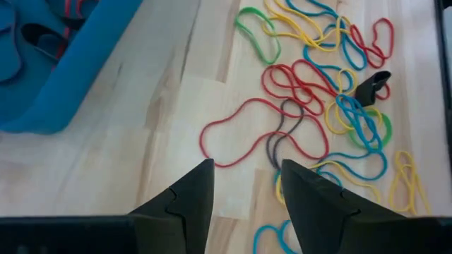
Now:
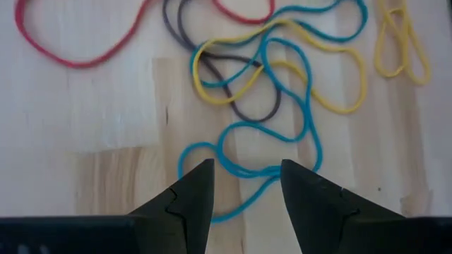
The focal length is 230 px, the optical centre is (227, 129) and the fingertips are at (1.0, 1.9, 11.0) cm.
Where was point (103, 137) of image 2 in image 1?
[219, 208]
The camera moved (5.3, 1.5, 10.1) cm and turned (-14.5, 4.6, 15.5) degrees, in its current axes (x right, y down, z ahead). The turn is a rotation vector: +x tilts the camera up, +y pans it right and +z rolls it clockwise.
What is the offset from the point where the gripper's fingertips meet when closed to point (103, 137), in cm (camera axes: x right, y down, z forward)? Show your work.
Match in image 1: (219, 208)
Lens distortion: small
Corrected for the turn = (219, 208) rotated by (14.5, -4.6, -15.5) degrees = (214, 149)
Shift in x = 214 - 103 = 111 px
Pixels from centre = 214 - 227 = -13 px
Depth = (focal length * move right - pixels from centre * move ahead) / shift = (230 * 5.3 - (-13) * 10.1) / 111 = (1219 - (-131.3)) / 111 = 1350.3 / 111 = 12.2 cm
Right of the camera = (x - centre x) * depth / focal length = (103 - 227) * 12.2 / 230 = -6.6 cm
Down from the camera = (y - centre y) * depth / focal length = (137 - 129) * 12.2 / 230 = 0.4 cm
Offset = (right, down, depth) - fingertips = (-6.6, 0.4, 12.2) - (1.0, 1.9, 11.0) = (-7.6, -1.5, 1.2) cm
Between the fingers? no
